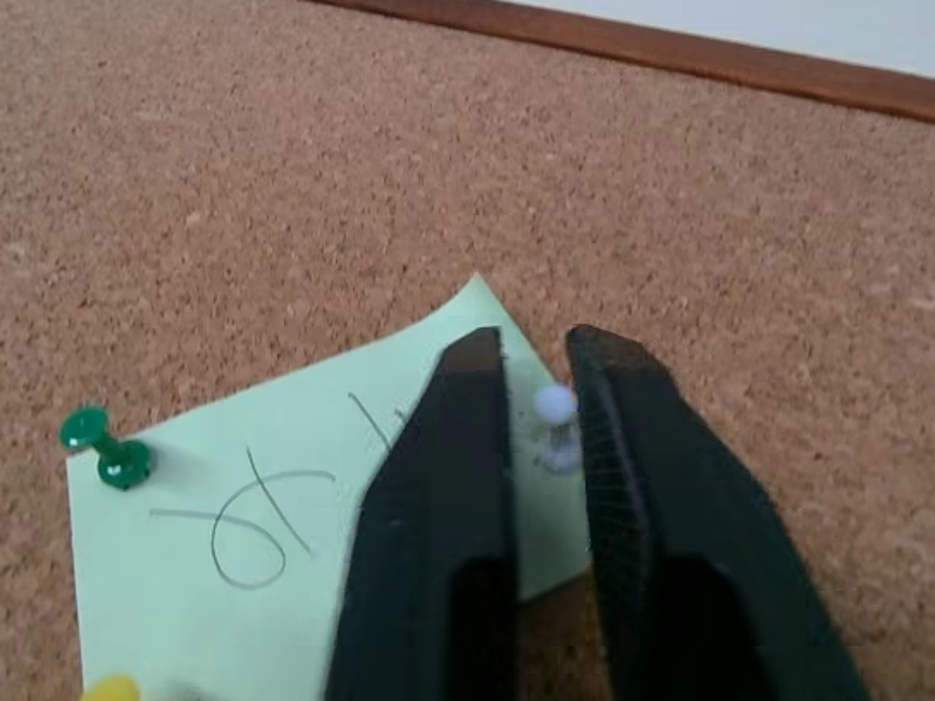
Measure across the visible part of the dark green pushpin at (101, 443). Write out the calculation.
Actual size ≈ 1.5 cm
Opposite edges: (70, 415), (143, 481)
Apparent size = sqrt((143 - 70)^2 + (481 - 415)^2) = 98 px
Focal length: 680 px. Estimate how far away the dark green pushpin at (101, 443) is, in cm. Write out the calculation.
Distance = focal length * actual size / apparent size = 680 * 1.5 / 98 = 10.4 cm
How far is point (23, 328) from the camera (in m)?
0.126
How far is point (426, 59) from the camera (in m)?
0.187
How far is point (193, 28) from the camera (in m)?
0.205
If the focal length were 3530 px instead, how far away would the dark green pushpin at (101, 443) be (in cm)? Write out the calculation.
Distance = focal length * actual size / apparent size = 3530 * 1.5 / 98 = 54.0 cm
